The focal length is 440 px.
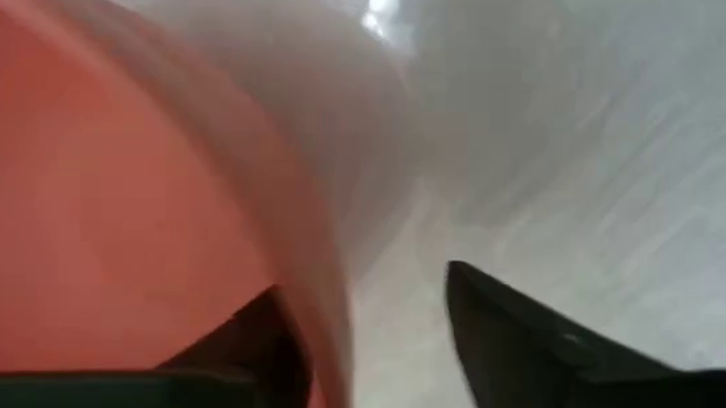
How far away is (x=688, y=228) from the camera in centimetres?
10.4

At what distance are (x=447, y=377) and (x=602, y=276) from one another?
0.05 metres

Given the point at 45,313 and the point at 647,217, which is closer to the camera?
the point at 647,217

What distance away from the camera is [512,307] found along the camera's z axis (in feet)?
0.26

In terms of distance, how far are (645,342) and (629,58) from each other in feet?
0.24

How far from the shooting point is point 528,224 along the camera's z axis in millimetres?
112

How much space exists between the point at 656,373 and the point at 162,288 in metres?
0.12

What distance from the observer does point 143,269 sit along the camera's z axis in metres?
0.13

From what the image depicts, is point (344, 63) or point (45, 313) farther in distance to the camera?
point (45, 313)

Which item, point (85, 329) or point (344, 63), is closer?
point (344, 63)

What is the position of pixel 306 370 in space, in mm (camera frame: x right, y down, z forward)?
(-12, 35, 90)

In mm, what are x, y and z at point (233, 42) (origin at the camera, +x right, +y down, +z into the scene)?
(-34, -42, 113)

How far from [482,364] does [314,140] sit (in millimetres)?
68

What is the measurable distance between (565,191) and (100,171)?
0.13 meters

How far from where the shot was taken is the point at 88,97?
112 millimetres

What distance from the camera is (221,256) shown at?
0.402 feet

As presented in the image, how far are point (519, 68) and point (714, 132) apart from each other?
43mm

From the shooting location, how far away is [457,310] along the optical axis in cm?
9.8

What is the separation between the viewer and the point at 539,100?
102mm

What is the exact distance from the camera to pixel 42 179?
12.4 cm

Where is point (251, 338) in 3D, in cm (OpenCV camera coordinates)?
(-1.7, 2.1, 6.6)
